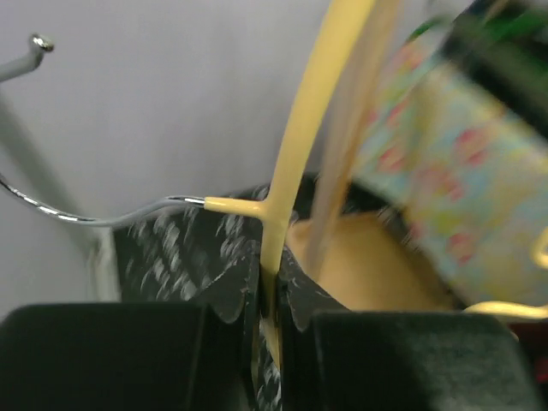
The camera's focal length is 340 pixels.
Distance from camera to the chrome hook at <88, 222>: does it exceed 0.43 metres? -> Yes
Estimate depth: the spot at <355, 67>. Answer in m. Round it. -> About 0.29 metres
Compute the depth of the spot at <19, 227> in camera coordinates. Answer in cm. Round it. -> About 49 centimetres
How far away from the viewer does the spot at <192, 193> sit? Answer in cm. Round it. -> About 75 centimetres
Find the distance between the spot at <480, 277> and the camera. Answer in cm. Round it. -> About 46 centimetres
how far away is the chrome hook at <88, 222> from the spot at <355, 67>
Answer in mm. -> About 615 millimetres
